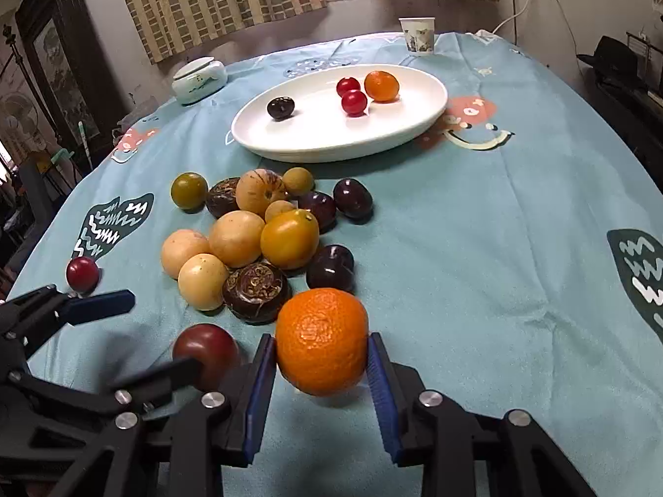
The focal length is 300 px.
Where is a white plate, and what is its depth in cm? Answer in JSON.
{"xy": [320, 133], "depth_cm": 31.7}
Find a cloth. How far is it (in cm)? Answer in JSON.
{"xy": [495, 282], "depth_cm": 16.1}
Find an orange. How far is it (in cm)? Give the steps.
Pixel: (322, 325)
Opposite edges: (321, 288), (321, 395)
Size in pixels = 395 - 288 = 107 px
Physical size ≈ 4.5 cm
Distance from the camera = focal length × physical size / size in pixels = 300 × 4.5 / 107 = 12.6 cm
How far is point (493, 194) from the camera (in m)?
0.209
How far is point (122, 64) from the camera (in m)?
1.138
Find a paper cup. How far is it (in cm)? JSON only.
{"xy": [418, 29], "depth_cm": 42.3}
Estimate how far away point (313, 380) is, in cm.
11.2
